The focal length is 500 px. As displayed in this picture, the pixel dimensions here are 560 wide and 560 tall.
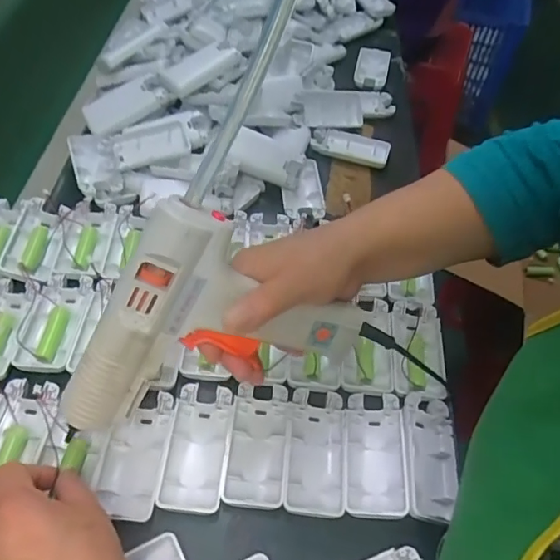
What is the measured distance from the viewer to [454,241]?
1.188 feet

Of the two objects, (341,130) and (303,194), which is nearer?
(303,194)

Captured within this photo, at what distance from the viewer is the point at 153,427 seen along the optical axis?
0.40 meters

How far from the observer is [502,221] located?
1.167 ft

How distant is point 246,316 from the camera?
29.5 cm

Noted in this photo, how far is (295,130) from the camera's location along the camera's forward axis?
61.8 centimetres

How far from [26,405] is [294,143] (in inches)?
15.33

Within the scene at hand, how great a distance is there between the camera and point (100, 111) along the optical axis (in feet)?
1.88

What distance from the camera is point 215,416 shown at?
40.5 centimetres

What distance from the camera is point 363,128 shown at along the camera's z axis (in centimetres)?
65.9

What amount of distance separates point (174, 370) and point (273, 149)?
268 millimetres

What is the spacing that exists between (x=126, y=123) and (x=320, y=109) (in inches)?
9.52

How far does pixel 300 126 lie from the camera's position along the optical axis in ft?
2.05

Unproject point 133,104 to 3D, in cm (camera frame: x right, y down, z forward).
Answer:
(-16.9, -20.3, 57.8)

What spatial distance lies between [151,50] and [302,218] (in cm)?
28.8

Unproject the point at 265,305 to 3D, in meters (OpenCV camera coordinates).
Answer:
(-0.009, 0.015, 0.300)

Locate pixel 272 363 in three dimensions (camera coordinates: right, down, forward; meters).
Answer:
(-0.006, 0.071, 0.426)

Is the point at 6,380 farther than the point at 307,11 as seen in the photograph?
No

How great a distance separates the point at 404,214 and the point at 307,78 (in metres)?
0.41

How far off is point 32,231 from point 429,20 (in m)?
0.93

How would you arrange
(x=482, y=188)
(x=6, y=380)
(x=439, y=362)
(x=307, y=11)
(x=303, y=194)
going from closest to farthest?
(x=482, y=188) → (x=6, y=380) → (x=439, y=362) → (x=303, y=194) → (x=307, y=11)

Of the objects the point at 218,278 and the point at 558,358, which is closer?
the point at 558,358

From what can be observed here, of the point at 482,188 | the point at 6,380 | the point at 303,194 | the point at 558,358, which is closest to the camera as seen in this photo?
the point at 558,358
